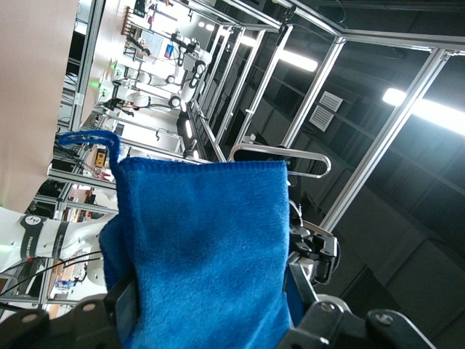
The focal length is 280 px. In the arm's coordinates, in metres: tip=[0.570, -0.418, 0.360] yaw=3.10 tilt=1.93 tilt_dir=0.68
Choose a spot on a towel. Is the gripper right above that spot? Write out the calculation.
Towel: pixel (203, 247)
Where the gripper would land: (111, 273)
Gap right in the image ≈ 0.023 m
Gap up in the image ≈ -0.012 m (measured in the arm's xy plane; from this camera angle, the point appears above the landing spot)
Image right, in the arm's axes = (cos(yaw), sin(yaw)) = (cos(3.10), sin(3.10)) = (-0.999, 0.042)
Image up, in the arm's axes = (-sin(yaw), cos(yaw)) = (-0.042, -0.999)
Move = gap right × image right + gap up × image up = 0.023 × (-0.999, 0.042) + (-0.012) × (-0.042, -0.999) = (-0.022, 0.013) m
New position = tip + move = (0.570, -0.418) + (-0.022, 0.013) = (0.548, -0.405) m
Distance to move = √((-0.022)² + 0.013²) = 0.026 m
Lined up (within 0.02 m)? 0.026 ≥ 0.02, so no
